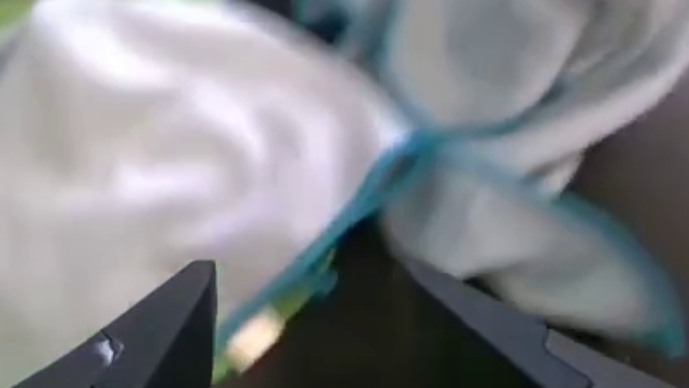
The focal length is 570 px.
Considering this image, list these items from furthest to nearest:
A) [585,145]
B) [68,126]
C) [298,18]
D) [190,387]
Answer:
[298,18] > [585,145] > [68,126] > [190,387]

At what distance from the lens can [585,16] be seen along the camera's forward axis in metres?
0.256

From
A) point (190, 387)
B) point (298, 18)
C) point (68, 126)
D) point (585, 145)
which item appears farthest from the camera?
point (298, 18)

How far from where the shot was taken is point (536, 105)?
27.5cm

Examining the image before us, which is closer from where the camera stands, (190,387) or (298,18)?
(190,387)

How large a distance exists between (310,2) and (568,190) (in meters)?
0.155

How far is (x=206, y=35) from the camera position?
0.880 ft

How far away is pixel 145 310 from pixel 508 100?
224 mm

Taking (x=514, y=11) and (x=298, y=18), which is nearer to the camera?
(x=514, y=11)

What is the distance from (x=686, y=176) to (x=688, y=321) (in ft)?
0.228

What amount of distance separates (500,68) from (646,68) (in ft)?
0.200

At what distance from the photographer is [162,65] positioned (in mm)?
252

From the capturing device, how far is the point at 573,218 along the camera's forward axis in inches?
9.09

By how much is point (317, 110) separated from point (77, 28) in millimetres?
114

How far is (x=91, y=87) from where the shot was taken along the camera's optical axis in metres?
0.232

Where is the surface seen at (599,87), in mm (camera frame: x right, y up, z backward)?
(113, 48, -272)

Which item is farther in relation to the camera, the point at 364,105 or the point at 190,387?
the point at 364,105

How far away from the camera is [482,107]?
274mm

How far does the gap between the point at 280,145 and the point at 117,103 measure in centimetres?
7.4

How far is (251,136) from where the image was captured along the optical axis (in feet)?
0.830

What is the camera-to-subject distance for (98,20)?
9.59 inches

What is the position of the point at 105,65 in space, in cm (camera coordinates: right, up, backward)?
(-10.5, 5.7, -23.6)

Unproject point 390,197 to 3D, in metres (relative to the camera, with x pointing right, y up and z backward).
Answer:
(0.020, -0.002, -0.263)
